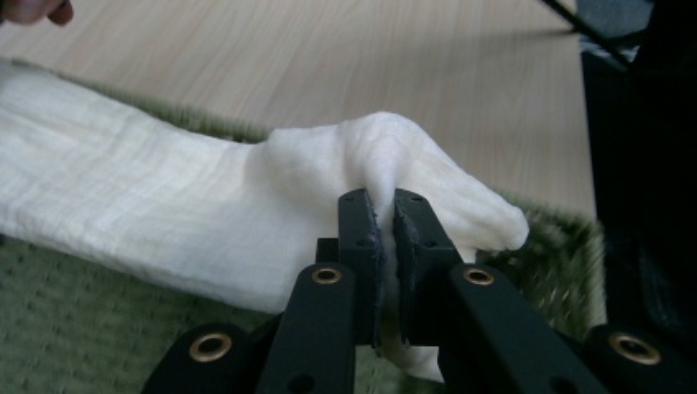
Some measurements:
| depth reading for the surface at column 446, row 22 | 404 mm |
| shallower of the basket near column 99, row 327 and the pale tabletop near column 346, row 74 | The basket |
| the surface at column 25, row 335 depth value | 231 mm |
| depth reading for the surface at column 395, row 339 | 95 mm |
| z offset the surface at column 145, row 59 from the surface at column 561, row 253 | 175 mm |
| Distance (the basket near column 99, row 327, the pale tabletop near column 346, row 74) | 292 mm |
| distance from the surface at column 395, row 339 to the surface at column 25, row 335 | 266 mm |
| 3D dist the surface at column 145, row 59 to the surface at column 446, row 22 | 326 mm |
